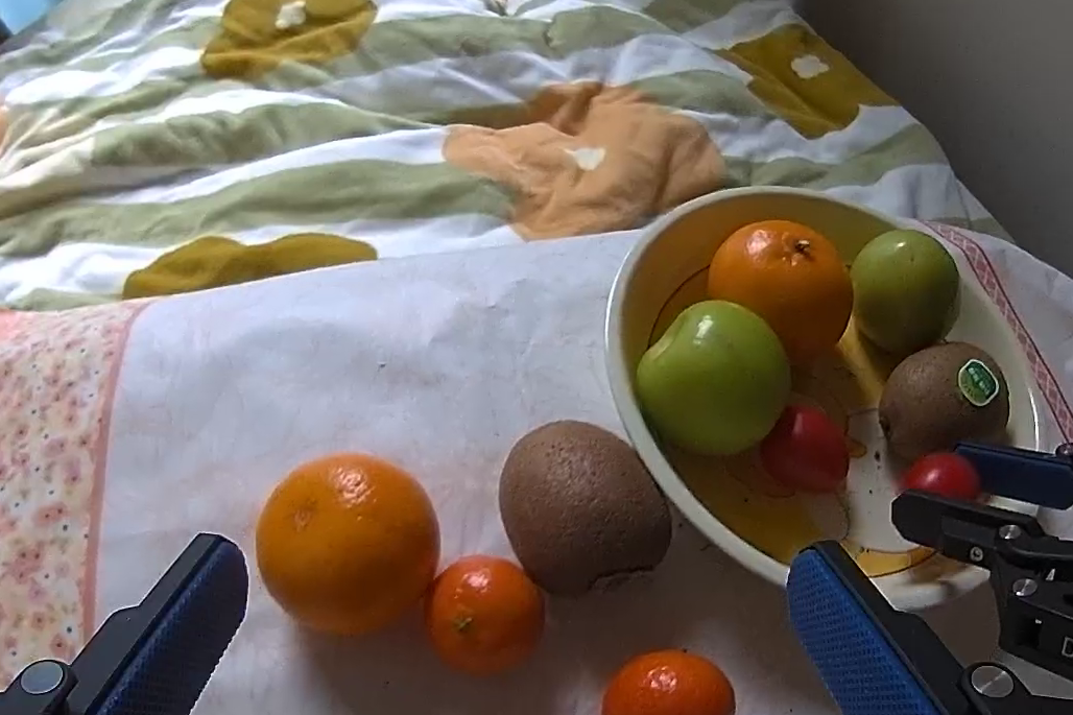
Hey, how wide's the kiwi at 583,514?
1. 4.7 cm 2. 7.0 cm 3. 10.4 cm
1.

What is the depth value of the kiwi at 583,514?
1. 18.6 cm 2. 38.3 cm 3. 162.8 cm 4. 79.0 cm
1.

